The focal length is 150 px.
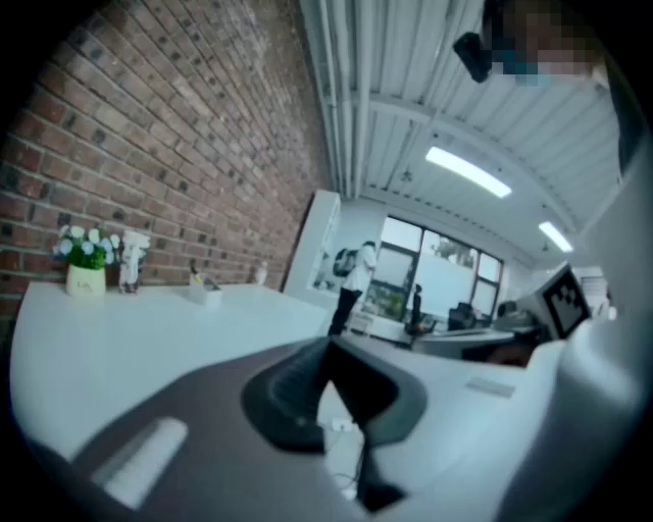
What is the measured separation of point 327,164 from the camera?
6.247 feet

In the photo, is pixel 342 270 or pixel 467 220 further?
pixel 467 220

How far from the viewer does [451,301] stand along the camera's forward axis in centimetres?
296.0

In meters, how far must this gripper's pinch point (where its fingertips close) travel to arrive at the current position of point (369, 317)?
2.764

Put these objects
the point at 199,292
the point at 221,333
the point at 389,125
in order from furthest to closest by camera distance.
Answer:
1. the point at 389,125
2. the point at 199,292
3. the point at 221,333

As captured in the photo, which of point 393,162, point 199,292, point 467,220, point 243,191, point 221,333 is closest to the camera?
point 221,333

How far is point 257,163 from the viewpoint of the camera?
2.515 ft

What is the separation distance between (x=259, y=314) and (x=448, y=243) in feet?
13.113

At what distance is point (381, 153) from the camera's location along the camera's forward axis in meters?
1.981

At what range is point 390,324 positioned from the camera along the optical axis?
106.17 inches

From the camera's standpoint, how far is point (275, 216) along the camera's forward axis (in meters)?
1.182

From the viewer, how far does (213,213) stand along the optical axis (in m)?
0.618

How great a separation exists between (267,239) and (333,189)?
197.4 centimetres

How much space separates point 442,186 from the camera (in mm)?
2158

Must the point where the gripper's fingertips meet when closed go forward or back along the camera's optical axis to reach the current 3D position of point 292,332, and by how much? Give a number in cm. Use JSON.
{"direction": "forward", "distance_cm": 45.9}

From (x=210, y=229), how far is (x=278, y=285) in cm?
108.8

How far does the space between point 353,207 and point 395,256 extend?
134.5 centimetres

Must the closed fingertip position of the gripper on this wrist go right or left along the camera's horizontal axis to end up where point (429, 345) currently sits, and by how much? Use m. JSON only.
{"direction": "right", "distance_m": 0.102}

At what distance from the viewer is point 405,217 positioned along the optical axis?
2.971 metres

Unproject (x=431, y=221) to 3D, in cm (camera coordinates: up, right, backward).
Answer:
(90.1, 228.5, -295.6)

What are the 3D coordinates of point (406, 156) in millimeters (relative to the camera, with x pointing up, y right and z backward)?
(1522, 1135, -1802)

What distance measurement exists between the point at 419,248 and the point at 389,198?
1.264 metres

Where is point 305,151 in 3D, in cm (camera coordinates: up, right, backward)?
(102.8, -20.0, -123.2)

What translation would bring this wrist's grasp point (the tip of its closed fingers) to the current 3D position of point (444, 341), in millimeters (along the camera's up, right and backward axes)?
(-27, 112, -15)

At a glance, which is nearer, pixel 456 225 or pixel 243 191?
pixel 243 191

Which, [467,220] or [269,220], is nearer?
[269,220]

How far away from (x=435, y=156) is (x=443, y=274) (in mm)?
2687
